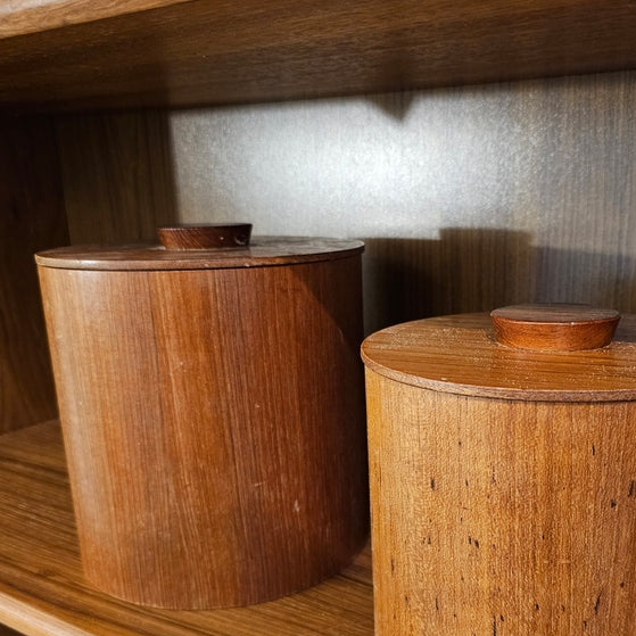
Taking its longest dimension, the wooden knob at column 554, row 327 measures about 0.051 m.
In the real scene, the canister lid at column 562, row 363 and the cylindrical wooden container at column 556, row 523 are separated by 0.065 m, point to point.
